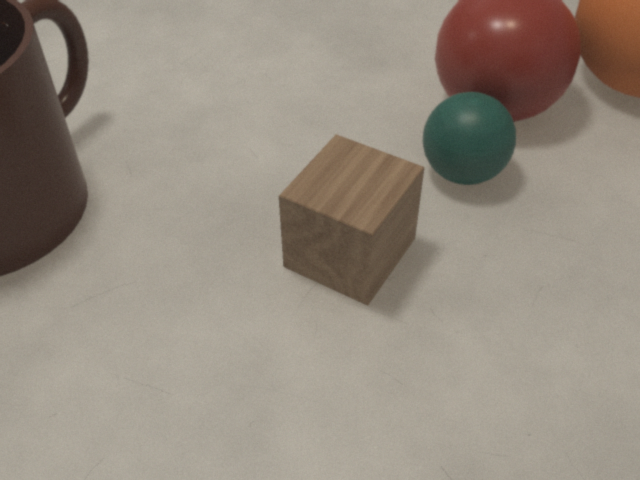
I'd like to know the distance between the spot at pixel (35,376) and the mug at (38,134). In cm, please. A rough figure will do. Write numbers in words.
Nine centimetres.
i need the depth for the ball at (469,138)
In cm, please. A rough figure will do. Write numbers in words.
Thirty-one centimetres.
If I'm looking through this camera, how far away is the block at (350,217) in cm? A rough figure will do. Write numbers in words.
Twenty-seven centimetres.
